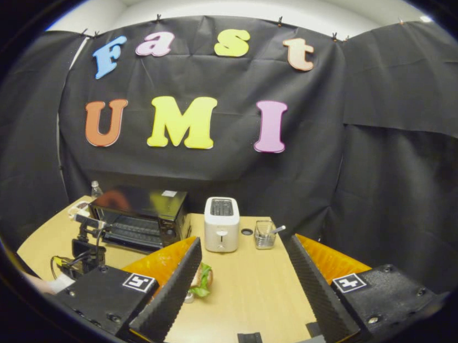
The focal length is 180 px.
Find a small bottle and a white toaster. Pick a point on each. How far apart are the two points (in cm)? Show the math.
Small bottle: at (97, 193), depth ≈ 55.6 cm
White toaster: at (222, 217), depth ≈ 55.0 cm
Offset in the image plane ≈ 55.1 cm
Depth offset = 55.6 − 55.0 = 0.6 cm
Total distance = √(offset in the image plane² + depth offset²) = √(55.1² + 0.6²) = 55.1 cm
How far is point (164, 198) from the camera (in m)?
0.58
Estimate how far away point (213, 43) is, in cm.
72.6
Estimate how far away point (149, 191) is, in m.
0.62
